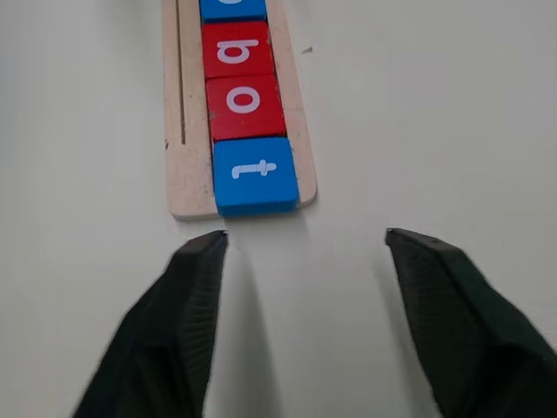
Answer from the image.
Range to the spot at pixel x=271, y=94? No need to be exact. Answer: 15 cm
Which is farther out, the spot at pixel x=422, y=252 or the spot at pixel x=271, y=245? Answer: the spot at pixel x=271, y=245
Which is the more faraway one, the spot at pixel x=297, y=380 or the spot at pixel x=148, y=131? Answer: the spot at pixel x=148, y=131
